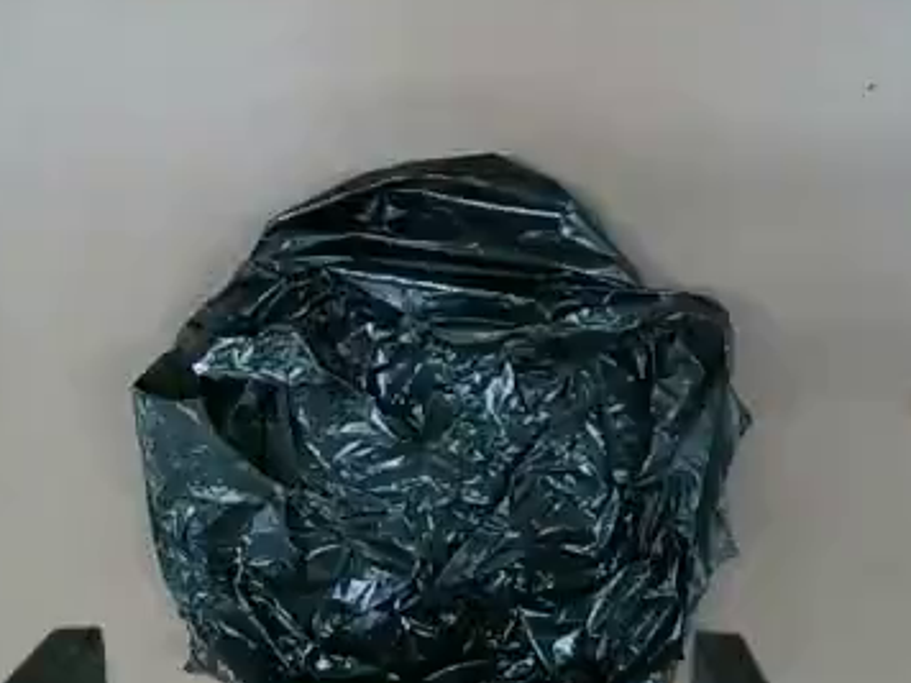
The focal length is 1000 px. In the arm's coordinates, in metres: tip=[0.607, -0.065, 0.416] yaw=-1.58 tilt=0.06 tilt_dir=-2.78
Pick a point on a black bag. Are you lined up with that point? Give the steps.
Black bag: pixel (438, 446)
Spot straight below the gripper: (438, 293)
Error right in the picture ≈ 0.000 m
Error up in the picture ≈ -0.091 m
Picture right, in the arm's axes = (cos(yaw), sin(yaw)) = (cos(-1.58), sin(-1.58)) = (-0.009, -1.000)
Picture up, in the arm's axes = (-sin(yaw), cos(yaw)) = (1.000, -0.009)
Move = error right × picture right + error up × picture up = 0.000 × (-0.009, -1.000) + (-0.091) × (1.000, -0.009) = (-0.091, 0.001) m
Target = tip + move = (0.607, -0.065) + (-0.091, 0.001) = (0.516, -0.064) m
Length of the move = √((-0.091)² + 0.001²) = 0.091 m
Lined up (within 0.02 m)? 0.091 ≥ 0.02, so no
